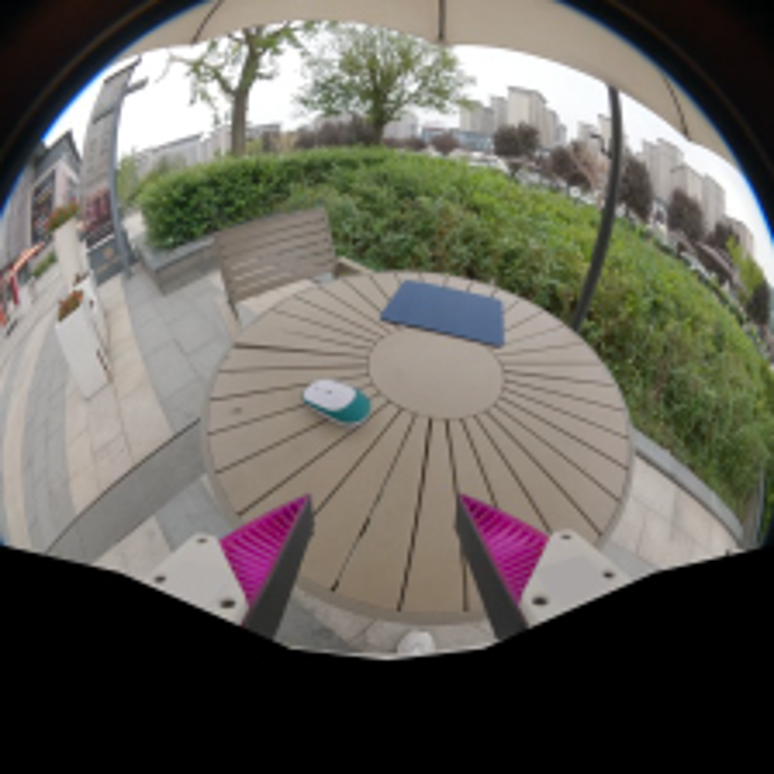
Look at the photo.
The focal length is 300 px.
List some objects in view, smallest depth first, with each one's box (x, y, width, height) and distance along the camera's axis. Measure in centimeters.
- white and teal mouse: [304, 380, 66, 45], 39.8 cm
- dark blue mouse pad: [380, 280, 124, 66], 63.3 cm
- wooden slatted chair: [214, 207, 138, 114], 99.5 cm

